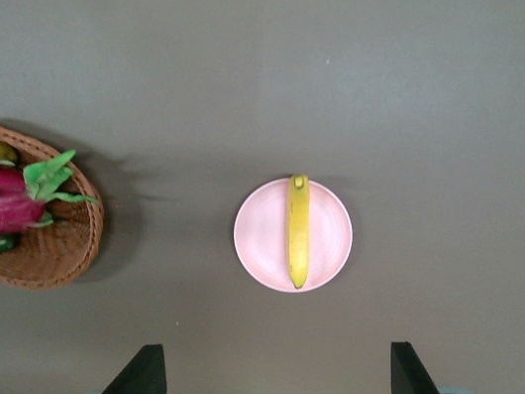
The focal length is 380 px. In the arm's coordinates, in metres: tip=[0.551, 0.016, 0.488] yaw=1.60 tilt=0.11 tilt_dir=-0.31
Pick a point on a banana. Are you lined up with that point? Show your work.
Banana: pixel (299, 184)
Going straight down, the gripper lands at: (303, 187)
Gap right in the picture ≈ -0.005 m
Gap up in the picture ≈ 0.005 m
Picture right, in the arm's axes = (cos(yaw), sin(yaw)) = (cos(1.60), sin(1.60)) = (-0.029, 1.000)
Picture up, in the arm's axes = (-sin(yaw), cos(yaw)) = (-1.000, -0.029)
Move = gap right * picture right + gap up * picture up = -0.005 * (-0.029, 1.000) + 0.005 * (-1.000, -0.029) = (-0.005, -0.005) m
New position = tip + move = (0.551, 0.016) + (-0.005, -0.005) = (0.546, 0.011) m
Length of the move = sqrt((-0.005)^2 + (-0.005)^2) = 0.007 m
Lined up (within 0.02 m)? 0.007 < 0.02, so yes
